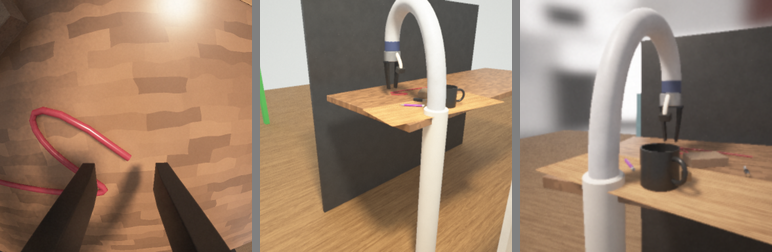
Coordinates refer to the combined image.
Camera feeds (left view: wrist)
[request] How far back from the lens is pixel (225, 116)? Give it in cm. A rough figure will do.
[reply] 12 centimeters
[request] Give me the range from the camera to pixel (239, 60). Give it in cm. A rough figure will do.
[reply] 10 centimeters
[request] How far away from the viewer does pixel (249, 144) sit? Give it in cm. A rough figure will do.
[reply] 12 centimeters
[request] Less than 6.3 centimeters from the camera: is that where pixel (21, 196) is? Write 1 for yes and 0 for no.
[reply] 0
